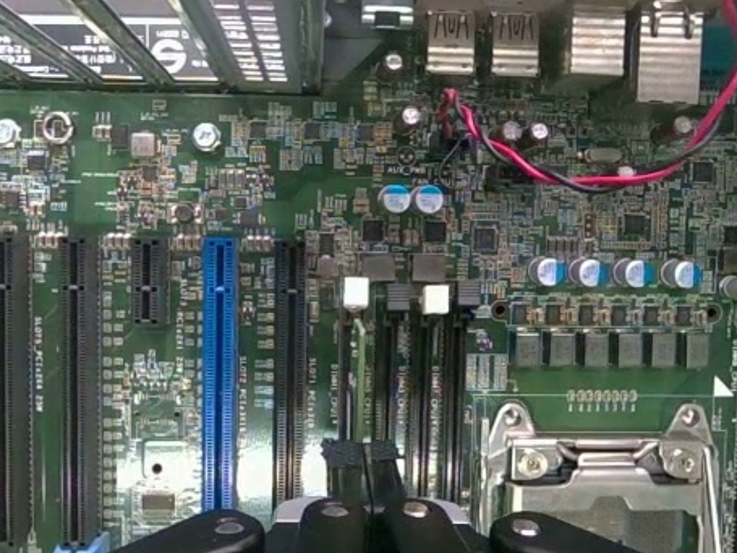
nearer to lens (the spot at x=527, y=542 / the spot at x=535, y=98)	The spot at x=527, y=542
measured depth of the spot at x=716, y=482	20.4 cm
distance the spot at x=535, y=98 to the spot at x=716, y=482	13.2 cm
